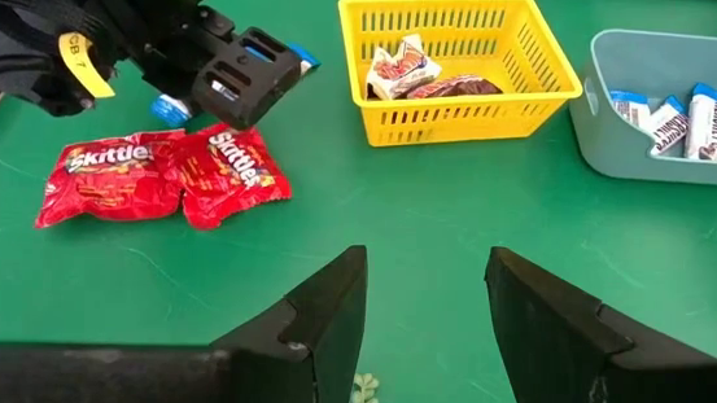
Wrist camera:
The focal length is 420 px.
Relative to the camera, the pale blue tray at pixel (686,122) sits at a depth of 32 centimetres.
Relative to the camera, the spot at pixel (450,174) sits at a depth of 29 centimetres.
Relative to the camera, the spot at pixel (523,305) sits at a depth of 8 centimetres.
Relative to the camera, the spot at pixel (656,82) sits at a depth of 32 centimetres.
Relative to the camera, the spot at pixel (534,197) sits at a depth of 29 centimetres.
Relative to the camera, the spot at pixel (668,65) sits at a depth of 31 centimetres.
